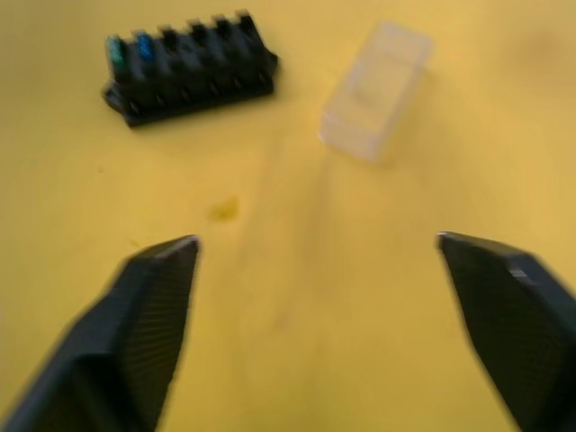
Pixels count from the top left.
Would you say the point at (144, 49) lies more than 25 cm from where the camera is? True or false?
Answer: False.
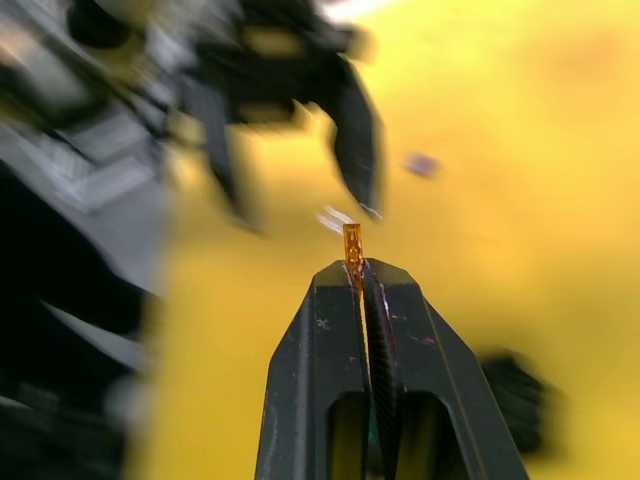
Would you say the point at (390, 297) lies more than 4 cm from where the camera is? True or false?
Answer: True.
